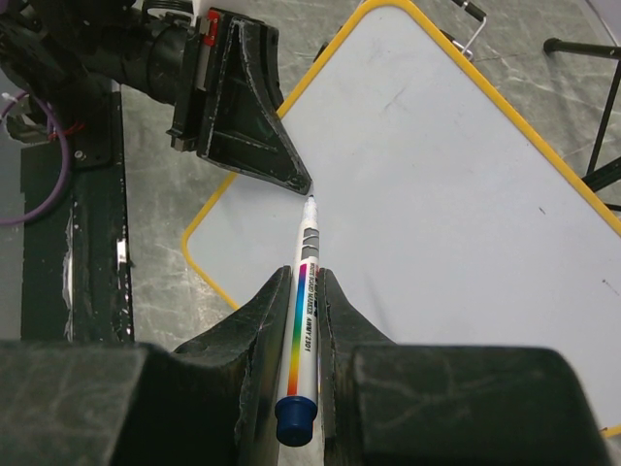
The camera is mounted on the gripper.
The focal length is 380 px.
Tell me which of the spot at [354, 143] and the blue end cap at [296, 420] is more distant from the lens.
the spot at [354, 143]
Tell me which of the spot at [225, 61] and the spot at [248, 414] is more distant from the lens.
the spot at [225, 61]
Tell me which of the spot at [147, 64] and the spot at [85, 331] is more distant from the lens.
the spot at [85, 331]
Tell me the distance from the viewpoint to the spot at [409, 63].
approximately 10 in
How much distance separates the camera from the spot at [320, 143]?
approximately 11 in
